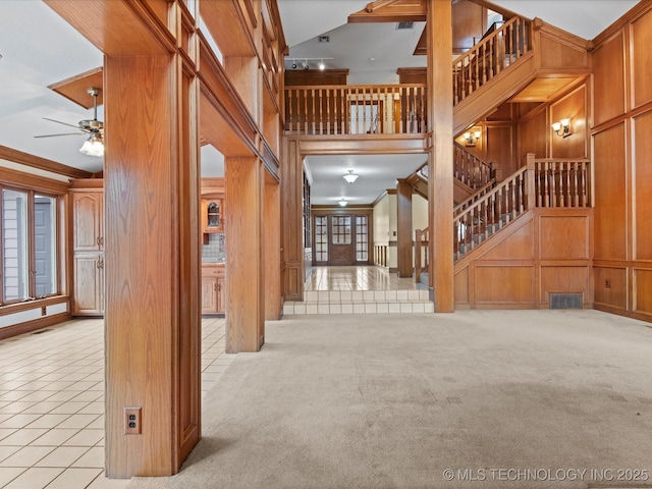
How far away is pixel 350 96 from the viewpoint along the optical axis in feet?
22.7

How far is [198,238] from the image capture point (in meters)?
2.08

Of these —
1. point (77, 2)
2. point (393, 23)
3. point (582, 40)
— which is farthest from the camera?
point (393, 23)

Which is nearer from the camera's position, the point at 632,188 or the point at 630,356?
the point at 630,356

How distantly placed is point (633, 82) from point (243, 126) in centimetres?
585

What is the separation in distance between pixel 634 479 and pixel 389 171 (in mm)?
7073

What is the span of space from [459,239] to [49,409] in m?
6.01

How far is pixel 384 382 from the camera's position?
301 centimetres

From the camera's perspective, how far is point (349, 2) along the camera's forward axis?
586 centimetres

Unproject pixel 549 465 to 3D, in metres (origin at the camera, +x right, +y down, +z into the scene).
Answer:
(1.13, 1.11, 1.87)

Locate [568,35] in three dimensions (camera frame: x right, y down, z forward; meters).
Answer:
(4.10, -3.53, 6.28)

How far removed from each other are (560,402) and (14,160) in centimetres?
663

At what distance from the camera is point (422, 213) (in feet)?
35.9

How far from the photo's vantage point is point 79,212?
5.92 meters

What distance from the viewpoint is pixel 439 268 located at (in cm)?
609

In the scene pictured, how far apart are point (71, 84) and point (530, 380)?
5226 millimetres

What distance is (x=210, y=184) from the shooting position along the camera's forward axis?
20.6 ft

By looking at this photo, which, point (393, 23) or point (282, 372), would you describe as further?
point (393, 23)

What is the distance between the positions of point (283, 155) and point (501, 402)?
506 centimetres

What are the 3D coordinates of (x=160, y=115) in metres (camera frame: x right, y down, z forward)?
(-0.80, -0.62, 1.80)

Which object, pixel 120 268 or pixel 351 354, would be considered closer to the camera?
pixel 120 268

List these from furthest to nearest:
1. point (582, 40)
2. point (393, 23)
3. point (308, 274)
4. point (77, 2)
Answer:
point (308, 274) → point (393, 23) → point (582, 40) → point (77, 2)

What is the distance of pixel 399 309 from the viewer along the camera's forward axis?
245 inches
